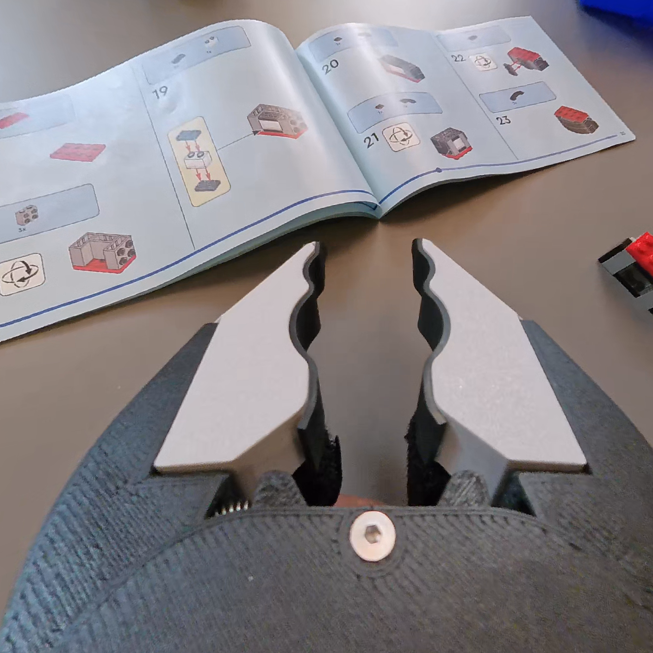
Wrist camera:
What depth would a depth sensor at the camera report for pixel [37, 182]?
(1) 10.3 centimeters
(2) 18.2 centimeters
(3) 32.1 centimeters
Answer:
2
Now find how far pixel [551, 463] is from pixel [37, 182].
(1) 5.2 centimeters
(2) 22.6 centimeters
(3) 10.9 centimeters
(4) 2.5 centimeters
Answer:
2
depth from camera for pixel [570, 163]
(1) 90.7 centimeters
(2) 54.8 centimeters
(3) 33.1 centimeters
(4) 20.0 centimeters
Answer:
4
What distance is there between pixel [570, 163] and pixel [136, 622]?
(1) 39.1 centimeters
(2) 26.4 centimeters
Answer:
2
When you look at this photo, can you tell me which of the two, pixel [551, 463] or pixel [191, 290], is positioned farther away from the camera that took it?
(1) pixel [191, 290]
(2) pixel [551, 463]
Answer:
1
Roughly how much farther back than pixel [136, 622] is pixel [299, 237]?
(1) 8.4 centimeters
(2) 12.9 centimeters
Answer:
2
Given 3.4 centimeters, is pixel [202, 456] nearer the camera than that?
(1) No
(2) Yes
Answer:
1
